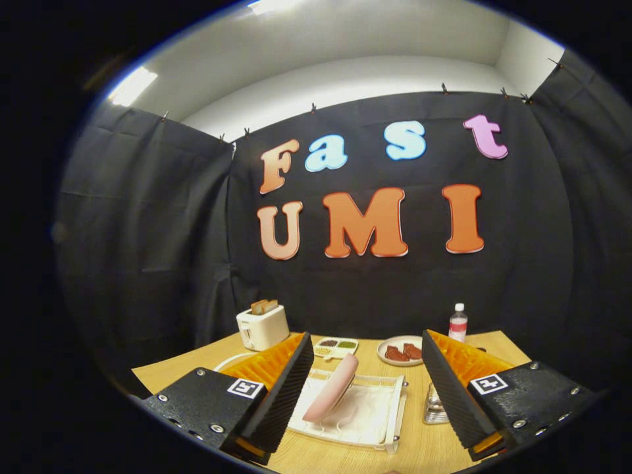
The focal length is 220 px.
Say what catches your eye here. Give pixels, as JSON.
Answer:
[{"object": "pink plate", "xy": [332, 390]}, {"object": "white dish rack", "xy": [370, 415]}]

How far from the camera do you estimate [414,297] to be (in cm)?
70.8

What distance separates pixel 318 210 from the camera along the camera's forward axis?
36.93 inches

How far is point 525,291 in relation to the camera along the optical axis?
19.74 inches

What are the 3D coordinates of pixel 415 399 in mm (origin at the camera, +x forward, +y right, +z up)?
(303, 190, -416)

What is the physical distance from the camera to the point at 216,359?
0.576 m

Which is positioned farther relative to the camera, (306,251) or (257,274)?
(257,274)

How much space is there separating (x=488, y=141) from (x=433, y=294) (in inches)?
31.85

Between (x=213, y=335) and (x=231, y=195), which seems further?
(x=231, y=195)

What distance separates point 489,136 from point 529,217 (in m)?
0.457

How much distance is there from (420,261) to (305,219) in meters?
0.528

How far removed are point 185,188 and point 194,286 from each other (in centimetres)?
59.3

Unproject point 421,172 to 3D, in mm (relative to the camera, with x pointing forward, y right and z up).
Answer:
(753, 405, 306)

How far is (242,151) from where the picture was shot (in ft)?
4.173

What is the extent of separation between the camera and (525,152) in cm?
53.2

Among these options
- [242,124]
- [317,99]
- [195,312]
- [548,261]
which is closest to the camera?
[548,261]

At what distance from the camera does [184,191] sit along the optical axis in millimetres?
1017

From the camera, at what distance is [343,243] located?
2.836 feet
